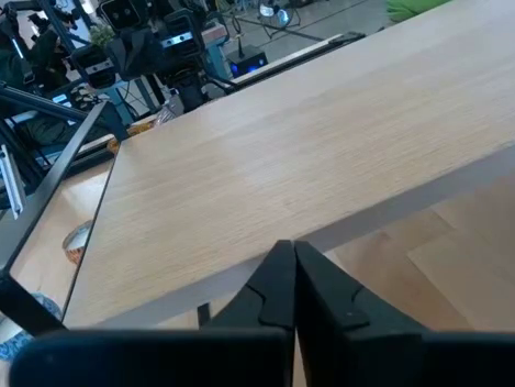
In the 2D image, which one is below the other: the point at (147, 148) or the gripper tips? The gripper tips
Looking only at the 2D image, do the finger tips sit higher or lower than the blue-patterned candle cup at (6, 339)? Higher
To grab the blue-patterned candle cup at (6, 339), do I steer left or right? Left
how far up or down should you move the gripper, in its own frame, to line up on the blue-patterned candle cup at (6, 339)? 179mm down
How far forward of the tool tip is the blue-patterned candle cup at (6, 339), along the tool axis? ~159mm
